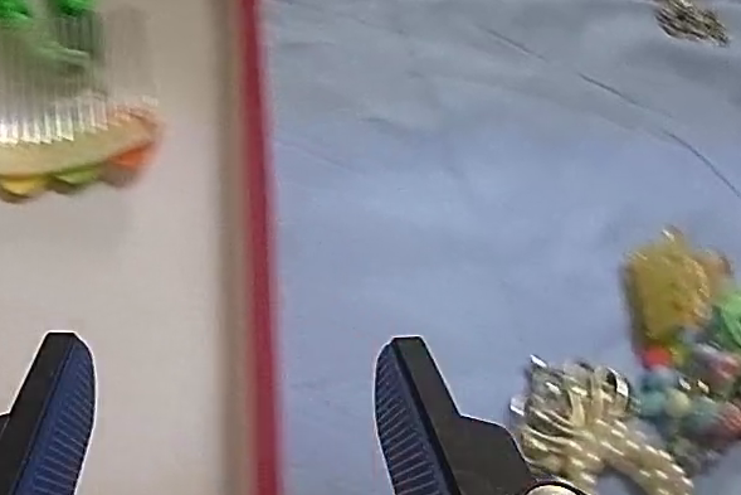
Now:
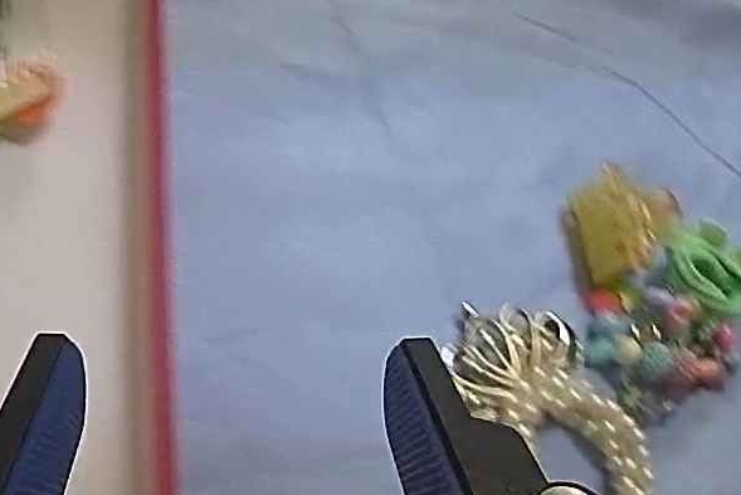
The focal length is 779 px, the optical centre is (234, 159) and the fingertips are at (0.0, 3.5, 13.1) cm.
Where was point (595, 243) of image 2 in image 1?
[653, 301]
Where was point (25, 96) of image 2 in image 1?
[126, 140]
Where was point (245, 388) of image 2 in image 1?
[330, 432]
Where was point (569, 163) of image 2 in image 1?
[628, 223]
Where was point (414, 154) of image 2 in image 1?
[487, 210]
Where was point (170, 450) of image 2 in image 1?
out of view
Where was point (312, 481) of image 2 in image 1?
out of view
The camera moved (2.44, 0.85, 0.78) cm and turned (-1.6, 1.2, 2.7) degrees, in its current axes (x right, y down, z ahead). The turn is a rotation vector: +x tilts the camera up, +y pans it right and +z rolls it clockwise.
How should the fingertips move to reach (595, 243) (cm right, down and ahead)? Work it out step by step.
Match in image 1: (653, 301)
Lens distortion: too large to triangulate
Depth by eye ≈ 25.2 cm
Right of the camera ≈ 12.7 cm
Down from the camera ≈ 3.0 cm
From the fingertips = (right, down, depth) - fingertips = (12.7, 3.0, 25.2) - (0.0, 3.5, 13.1) = (12.7, -0.5, 12.1) cm
Between the fingers? no
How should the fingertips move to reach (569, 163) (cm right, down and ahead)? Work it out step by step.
Match in image 1: (628, 223)
Lens distortion: too large to triangulate
Depth by eye ≈ 28.1 cm
Right of the camera ≈ 12.9 cm
Down from the camera ≈ 0.1 cm
From the fingertips = (right, down, depth) - fingertips = (12.9, 0.1, 28.1) - (0.0, 3.5, 13.1) = (12.9, -3.4, 15.0) cm
Between the fingers? no
